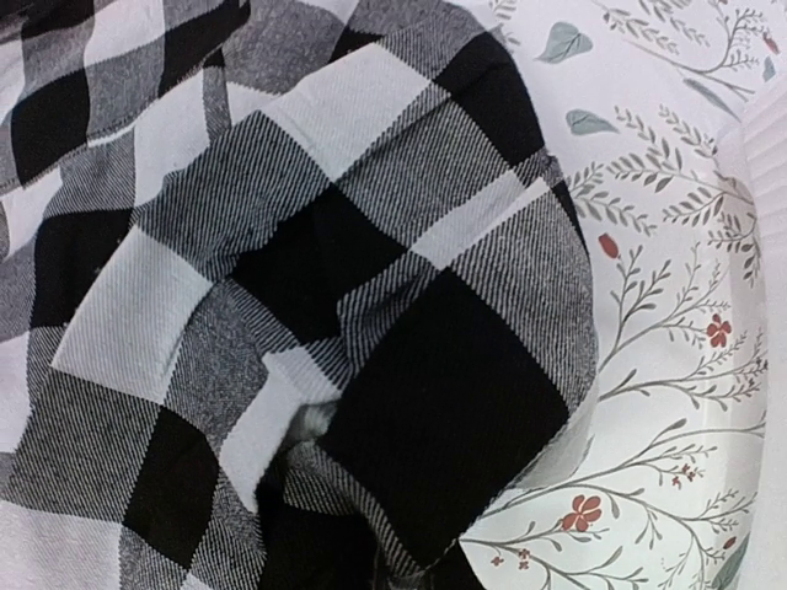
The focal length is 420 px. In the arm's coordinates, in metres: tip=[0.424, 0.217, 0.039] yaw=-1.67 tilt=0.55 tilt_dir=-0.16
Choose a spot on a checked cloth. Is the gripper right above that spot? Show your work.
Checked cloth: pixel (296, 301)
Where the gripper would land: (401, 507)
Offset right in the picture ≈ -0.026 m
Offset up in the picture ≈ 0.052 m
Picture right, in the arm's axes = (cos(yaw), sin(yaw)) = (cos(-1.67), sin(-1.67)) = (-0.099, -0.995)
Picture up, in the arm's axes = (-sin(yaw), cos(yaw)) = (0.995, -0.099)
Move = offset right × picture right + offset up × picture up = -0.026 × (-0.099, -0.995) + 0.052 × (0.995, -0.099) = (0.054, 0.021) m
Target = tip + move = (0.424, 0.217) + (0.054, 0.021) = (0.478, 0.238) m
Distance to move = √(0.054² + 0.021²) = 0.058 m
Lined up (within 0.02 m)? 0.058 ≥ 0.02, so no
